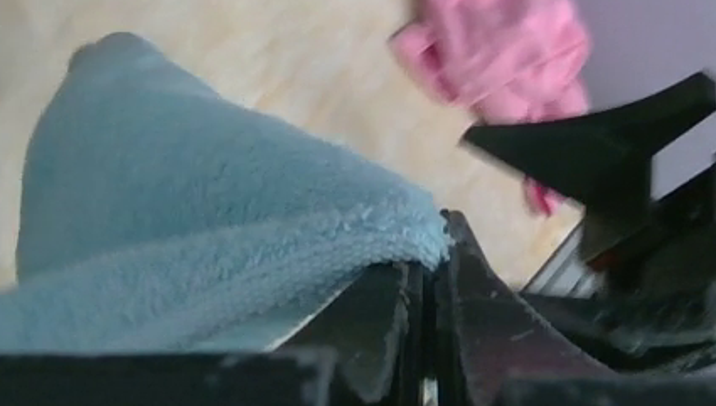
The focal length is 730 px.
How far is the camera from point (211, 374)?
1.37 inches

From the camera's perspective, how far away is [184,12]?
1.557 ft

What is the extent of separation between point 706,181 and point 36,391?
32.0 centimetres

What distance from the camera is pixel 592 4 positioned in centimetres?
72.3

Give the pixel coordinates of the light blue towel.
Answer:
[194,218]

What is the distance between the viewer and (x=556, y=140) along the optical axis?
347 mm

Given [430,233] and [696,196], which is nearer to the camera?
[430,233]

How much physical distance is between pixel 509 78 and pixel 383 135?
122 millimetres

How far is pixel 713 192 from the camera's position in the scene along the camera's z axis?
29.9 centimetres

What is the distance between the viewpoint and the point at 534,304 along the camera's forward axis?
11.36 inches

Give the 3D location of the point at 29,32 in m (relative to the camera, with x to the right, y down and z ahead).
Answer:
(-0.180, -0.095, 0.412)

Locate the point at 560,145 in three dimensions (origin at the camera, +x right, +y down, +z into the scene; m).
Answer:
(0.100, -0.028, 0.349)

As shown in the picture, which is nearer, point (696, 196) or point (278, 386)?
point (278, 386)

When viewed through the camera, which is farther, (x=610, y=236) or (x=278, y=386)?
(x=610, y=236)

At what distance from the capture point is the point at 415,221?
4.83 inches

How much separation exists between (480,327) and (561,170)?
28.9 cm

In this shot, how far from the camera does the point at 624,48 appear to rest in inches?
28.57

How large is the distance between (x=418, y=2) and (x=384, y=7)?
0.136ft
